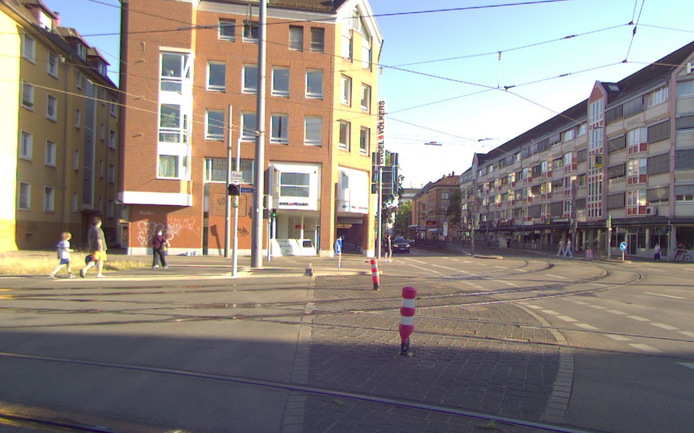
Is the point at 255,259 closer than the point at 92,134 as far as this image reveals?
Yes

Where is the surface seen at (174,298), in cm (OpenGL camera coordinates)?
(-347, -160, -956)

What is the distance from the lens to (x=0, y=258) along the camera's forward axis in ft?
63.9

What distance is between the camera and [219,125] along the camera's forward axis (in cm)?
3816

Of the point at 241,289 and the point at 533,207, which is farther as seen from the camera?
the point at 533,207

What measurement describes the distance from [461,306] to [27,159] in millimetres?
35193

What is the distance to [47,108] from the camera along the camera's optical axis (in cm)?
3681

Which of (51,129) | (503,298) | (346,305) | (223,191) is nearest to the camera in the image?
(346,305)

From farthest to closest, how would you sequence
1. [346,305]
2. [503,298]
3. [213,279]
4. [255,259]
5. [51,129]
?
[51,129]
[255,259]
[213,279]
[503,298]
[346,305]

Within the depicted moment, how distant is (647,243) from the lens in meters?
43.9

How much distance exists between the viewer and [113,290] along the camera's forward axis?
10.6 meters

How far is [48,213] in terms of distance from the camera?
3668 centimetres

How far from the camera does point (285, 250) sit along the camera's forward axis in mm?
34196

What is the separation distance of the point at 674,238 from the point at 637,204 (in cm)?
742

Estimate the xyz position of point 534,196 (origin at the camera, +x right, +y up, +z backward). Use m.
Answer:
(28.73, 2.87, -69.49)

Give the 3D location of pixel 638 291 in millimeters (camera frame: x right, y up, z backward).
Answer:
(7923, -1960, -12088)

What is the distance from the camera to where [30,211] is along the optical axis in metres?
34.3

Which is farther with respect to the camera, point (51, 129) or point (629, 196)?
point (629, 196)

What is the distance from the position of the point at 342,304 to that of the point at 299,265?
9.85m

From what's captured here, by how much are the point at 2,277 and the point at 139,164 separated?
19.6 meters

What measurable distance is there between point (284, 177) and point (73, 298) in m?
23.7

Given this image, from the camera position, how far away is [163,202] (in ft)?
106

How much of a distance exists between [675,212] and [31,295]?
47.0m
